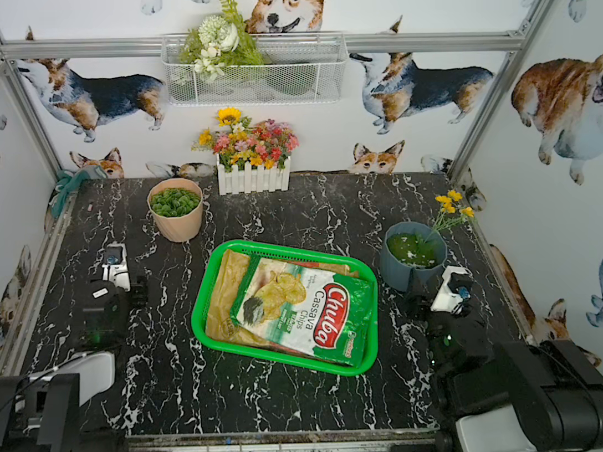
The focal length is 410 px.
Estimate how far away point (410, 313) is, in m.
0.81
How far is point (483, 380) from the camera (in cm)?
60.7
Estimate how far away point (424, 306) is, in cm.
78.4
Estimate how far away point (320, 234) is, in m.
1.11
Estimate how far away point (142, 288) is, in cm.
81.1
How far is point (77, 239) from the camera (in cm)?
111.2
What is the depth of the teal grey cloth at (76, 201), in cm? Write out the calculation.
Opposite edges: (50, 201), (102, 201)
Actual span: about 15.5 cm
Span in the image = 102 - 50 = 52 px
Distance = focal length * actual span / span in the image = 410 * 15.5 / 52 = 122.2 cm
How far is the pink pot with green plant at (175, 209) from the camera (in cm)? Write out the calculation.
Opposite edges: (175, 178), (175, 240)
Actual span: about 16.3 cm
Span in the image = 240 - 178 = 62 px
Distance = focal length * actual span / span in the image = 410 * 16.3 / 62 = 107.8 cm
